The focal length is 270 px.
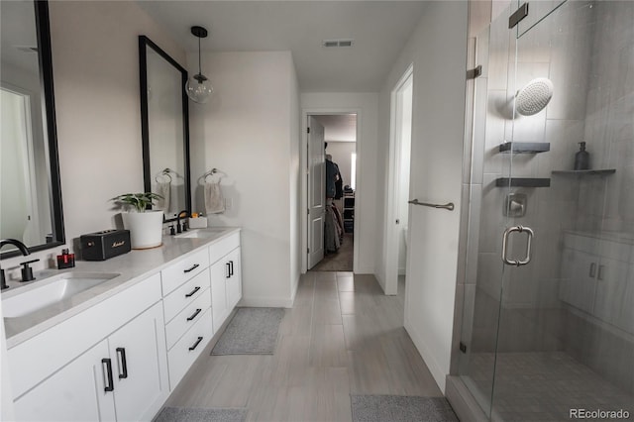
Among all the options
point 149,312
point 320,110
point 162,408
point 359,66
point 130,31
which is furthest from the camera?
point 320,110

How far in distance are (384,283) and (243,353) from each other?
1.83 metres

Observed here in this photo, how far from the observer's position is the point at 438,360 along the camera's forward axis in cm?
176

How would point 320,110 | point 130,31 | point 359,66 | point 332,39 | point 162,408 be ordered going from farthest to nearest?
point 320,110
point 359,66
point 332,39
point 130,31
point 162,408

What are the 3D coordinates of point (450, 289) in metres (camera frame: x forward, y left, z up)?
(1.62, -0.81, -0.48)

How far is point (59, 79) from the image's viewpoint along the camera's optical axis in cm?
138

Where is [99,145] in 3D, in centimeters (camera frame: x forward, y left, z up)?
(162, 133, 40)

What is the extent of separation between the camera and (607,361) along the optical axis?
4.74 feet

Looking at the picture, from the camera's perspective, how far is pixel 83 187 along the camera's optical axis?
1.52 meters

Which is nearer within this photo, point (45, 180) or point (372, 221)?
point (45, 180)

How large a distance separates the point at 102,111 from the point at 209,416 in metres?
1.91

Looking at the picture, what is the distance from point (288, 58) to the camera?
103 inches

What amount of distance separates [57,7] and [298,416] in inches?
99.5

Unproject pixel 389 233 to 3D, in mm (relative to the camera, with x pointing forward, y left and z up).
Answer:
(3143, -863, -264)

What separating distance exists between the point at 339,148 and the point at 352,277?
4.70m

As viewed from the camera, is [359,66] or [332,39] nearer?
[332,39]

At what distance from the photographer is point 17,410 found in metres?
0.74

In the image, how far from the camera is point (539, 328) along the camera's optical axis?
5.24 feet

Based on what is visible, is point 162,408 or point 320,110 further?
point 320,110

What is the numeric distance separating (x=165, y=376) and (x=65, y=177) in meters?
1.20

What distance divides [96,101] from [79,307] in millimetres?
1302

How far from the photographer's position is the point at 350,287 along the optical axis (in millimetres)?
3371

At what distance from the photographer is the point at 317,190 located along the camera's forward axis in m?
4.14
